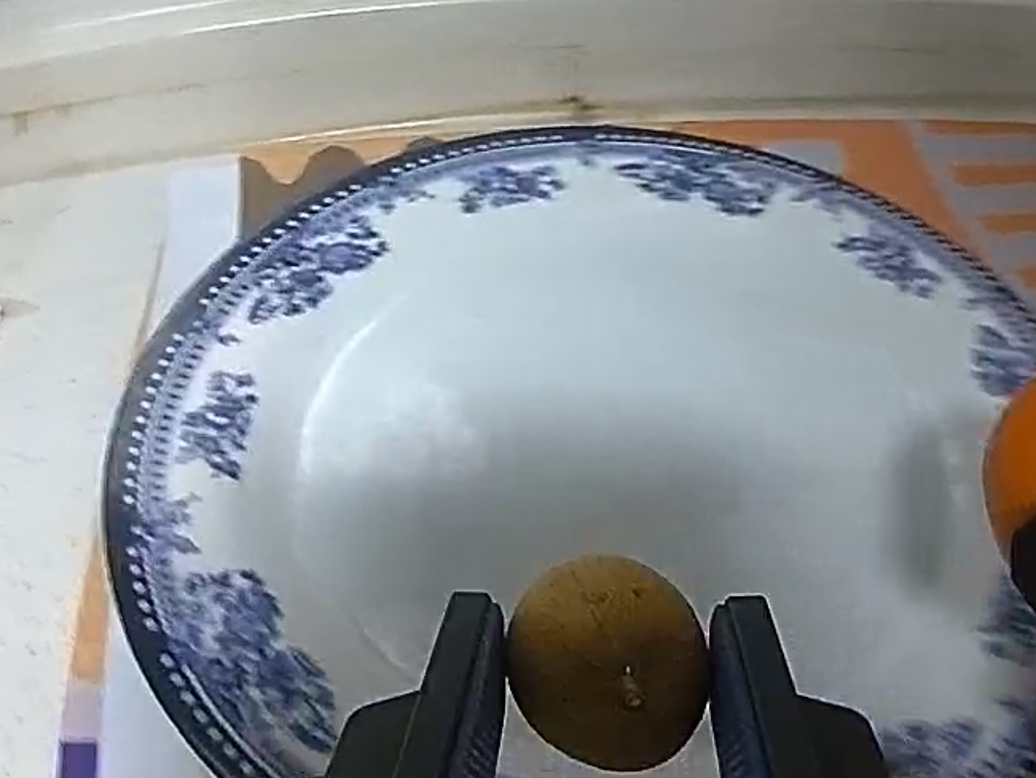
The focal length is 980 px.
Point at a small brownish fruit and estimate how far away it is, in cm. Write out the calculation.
Position in the image: (603, 633)
Opposite edges: (608, 555), (608, 769)
Apparent span = 769 − 555 = 214 px
Actual span ≈ 2.7 cm
Depth = focal length × actual span ÷ apparent span = 980 × 2.7 ÷ 214 = 12.4 cm
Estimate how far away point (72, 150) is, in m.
0.279
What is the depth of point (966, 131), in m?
0.315
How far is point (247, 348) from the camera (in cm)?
21.4
